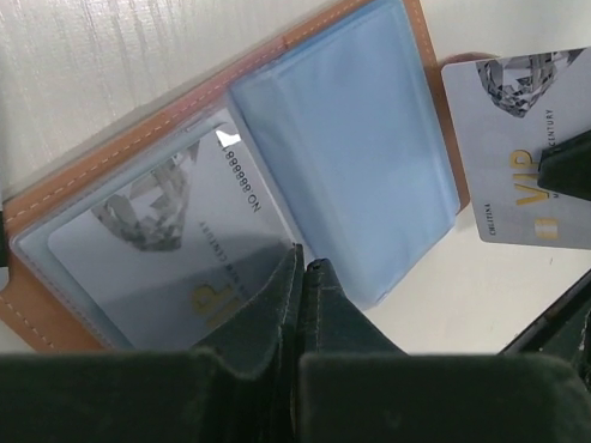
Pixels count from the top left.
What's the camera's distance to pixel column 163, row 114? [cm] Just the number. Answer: 12.1
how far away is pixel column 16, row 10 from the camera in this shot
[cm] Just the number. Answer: 10.2
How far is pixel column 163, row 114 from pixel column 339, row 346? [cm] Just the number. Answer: 7.6
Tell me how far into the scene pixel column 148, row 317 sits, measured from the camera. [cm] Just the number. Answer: 12.7
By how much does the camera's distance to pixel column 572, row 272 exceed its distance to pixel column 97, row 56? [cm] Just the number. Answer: 19.5
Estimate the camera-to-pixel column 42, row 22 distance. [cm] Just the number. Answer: 10.6
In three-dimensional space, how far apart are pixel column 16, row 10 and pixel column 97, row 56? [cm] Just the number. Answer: 1.7
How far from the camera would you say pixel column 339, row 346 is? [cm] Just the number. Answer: 7.9
